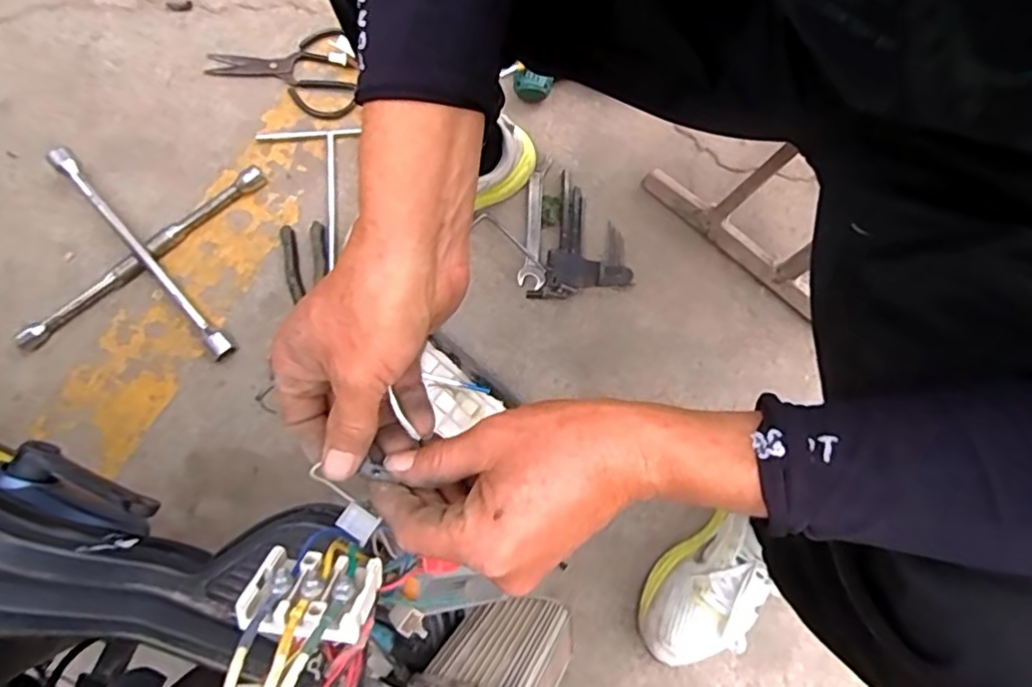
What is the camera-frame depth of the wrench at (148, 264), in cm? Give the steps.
Edges: (47, 156), (265, 176)
Real size across the line of sight ≈ 27.5 cm
Size in the image = √((265 - 47)² + (176 - 156)²) = 219 px
Focal length ≈ 630 px
Distance from the camera = focal length × real size / size in the image = 630 × 27.5 / 219 = 79.1 cm
